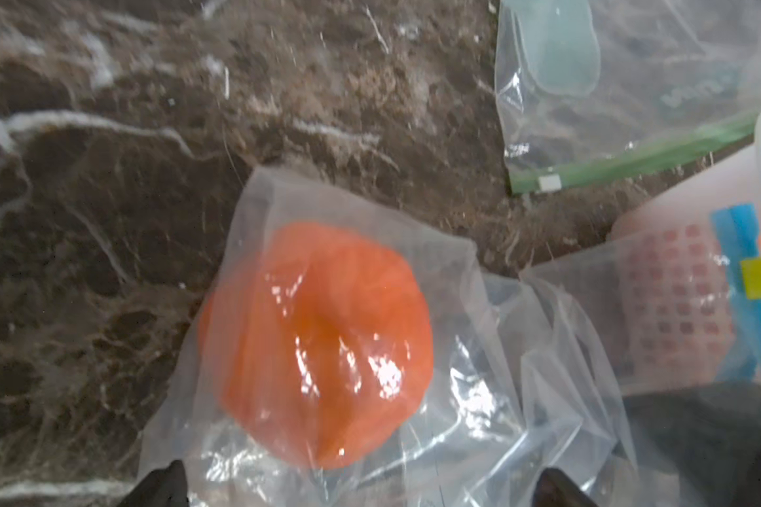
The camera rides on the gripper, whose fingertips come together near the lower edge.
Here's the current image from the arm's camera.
the orange at (314, 320) left or right of hand = left
lens-to-orange at (314, 320) distance = 5.1 inches
fingers-to-orange at (314, 320) vertical offset, gripper frame = 0.4 inches up
